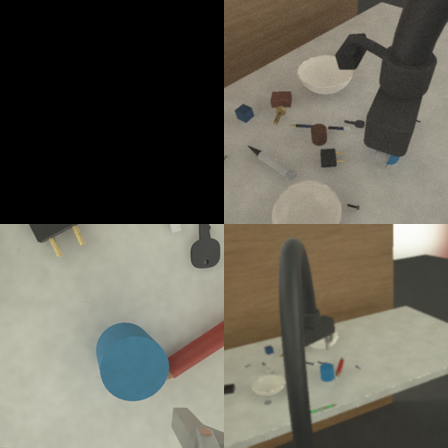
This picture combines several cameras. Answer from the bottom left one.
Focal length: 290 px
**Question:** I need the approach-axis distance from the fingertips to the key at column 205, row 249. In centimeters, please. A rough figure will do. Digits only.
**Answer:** 11

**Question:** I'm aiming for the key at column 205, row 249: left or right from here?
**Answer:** right

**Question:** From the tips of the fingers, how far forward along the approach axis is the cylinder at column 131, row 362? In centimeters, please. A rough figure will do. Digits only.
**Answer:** 6

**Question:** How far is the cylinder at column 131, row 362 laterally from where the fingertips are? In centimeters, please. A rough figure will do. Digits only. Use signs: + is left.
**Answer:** -4

